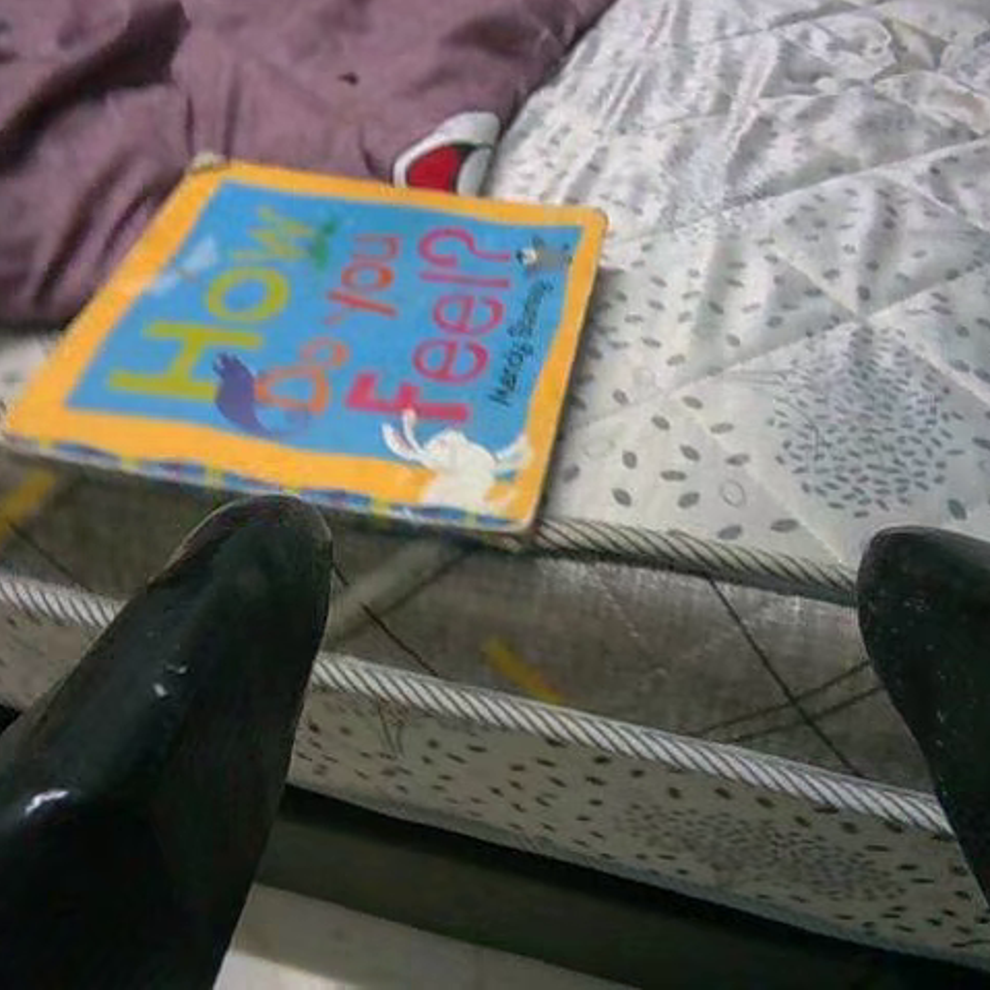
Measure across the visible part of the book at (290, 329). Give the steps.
Actual span ~ 18.9 cm
Endpoints: (95, 297), (568, 376)
Span in the image = sqrt((568 - 95)**2 + (376 - 297)**2) = 480 px
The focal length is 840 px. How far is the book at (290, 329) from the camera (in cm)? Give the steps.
Distance = focal length * actual span / span in the image = 840 * 18.9 / 480 = 33.1 cm
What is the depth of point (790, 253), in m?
0.39
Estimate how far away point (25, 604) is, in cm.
34.1
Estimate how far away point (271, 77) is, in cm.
40.7
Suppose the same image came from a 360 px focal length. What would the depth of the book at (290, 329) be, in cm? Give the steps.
Distance = focal length * actual span / span in the image = 360 * 18.9 / 480 = 14.2 cm
